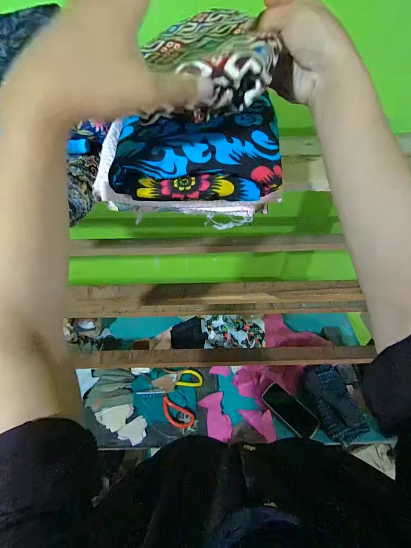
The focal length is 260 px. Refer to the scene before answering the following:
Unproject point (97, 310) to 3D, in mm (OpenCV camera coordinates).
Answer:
(-308, 103, 747)

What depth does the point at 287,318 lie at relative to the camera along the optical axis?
100.1 cm

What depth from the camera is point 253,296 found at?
1.629 feet

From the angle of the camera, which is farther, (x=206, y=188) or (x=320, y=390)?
(x=320, y=390)

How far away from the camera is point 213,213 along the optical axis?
304 millimetres

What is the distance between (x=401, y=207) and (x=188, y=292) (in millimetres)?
353

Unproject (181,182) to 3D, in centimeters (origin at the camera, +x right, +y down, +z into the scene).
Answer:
(-2.2, -8.4, 24.2)

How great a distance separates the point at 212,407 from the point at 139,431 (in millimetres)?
215

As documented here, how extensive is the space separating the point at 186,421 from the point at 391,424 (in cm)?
63.7

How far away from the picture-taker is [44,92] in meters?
0.151

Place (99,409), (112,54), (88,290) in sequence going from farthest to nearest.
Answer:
(99,409), (88,290), (112,54)

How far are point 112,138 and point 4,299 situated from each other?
0.644 feet

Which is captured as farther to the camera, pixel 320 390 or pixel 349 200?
pixel 320 390

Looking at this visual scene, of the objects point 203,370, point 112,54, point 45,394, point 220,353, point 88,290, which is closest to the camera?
point 112,54

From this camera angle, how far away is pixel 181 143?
0.233m

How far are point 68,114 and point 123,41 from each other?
54 mm

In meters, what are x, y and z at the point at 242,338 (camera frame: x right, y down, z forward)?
(0.125, 0.218, 0.888)

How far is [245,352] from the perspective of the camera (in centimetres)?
68.2

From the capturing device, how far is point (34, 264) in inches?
7.91

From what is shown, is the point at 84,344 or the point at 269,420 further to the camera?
the point at 84,344

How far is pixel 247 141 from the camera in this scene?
0.247 metres

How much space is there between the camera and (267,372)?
0.868 metres

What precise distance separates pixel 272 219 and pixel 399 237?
43.7cm
